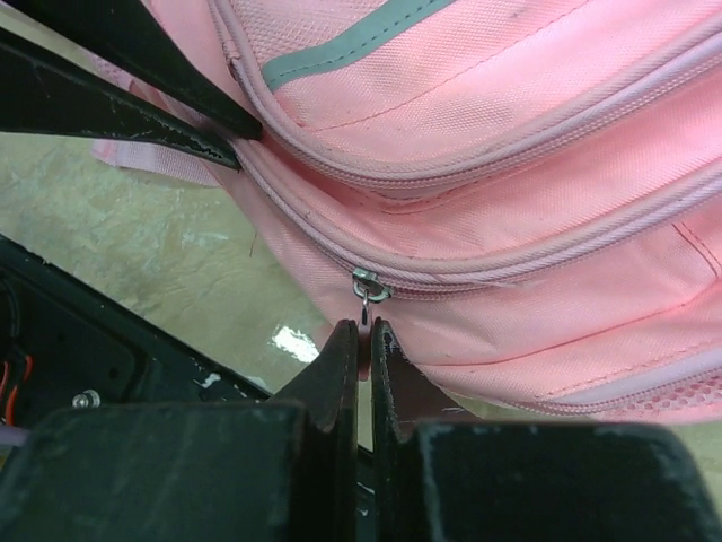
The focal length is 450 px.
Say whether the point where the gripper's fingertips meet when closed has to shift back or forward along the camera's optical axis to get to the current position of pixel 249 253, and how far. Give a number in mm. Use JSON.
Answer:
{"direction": "forward", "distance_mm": 93}

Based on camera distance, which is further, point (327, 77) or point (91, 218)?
point (91, 218)

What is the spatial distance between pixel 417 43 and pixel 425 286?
0.230 ft

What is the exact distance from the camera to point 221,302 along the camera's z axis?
0.24m

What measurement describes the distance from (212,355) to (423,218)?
158 mm

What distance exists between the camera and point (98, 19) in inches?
3.63

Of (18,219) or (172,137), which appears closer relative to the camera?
(172,137)

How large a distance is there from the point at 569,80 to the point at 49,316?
0.930 feet

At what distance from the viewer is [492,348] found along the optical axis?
0.469 ft

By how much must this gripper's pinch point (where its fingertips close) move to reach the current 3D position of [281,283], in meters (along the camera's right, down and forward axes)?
(-0.046, -0.015, 0.088)

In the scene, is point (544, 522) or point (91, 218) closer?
point (544, 522)

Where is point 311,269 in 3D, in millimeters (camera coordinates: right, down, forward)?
(-19, -3, 147)

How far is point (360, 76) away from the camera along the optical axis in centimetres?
12.9

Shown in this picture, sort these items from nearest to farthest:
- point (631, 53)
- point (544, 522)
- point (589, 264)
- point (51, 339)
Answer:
point (544, 522) < point (631, 53) < point (589, 264) < point (51, 339)

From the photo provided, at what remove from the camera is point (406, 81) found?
12.8cm

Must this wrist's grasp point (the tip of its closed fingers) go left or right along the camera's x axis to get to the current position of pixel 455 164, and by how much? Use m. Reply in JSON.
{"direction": "right", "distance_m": 0.024}

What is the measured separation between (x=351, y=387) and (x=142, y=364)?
195 millimetres

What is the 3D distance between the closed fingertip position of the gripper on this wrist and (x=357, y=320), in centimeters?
0.5

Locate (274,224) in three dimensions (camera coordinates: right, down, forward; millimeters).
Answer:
(-32, -18, 150)

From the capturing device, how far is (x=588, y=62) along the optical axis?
0.385 feet

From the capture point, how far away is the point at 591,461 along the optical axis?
0.102ft

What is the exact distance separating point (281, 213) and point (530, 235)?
78 millimetres

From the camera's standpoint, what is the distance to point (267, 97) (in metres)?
0.13

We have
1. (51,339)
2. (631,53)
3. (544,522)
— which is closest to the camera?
(544,522)

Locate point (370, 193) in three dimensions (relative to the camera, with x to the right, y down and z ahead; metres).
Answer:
(0.000, -0.026, 0.135)

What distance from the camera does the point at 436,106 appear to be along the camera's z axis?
0.12 m

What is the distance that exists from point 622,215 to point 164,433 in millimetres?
124
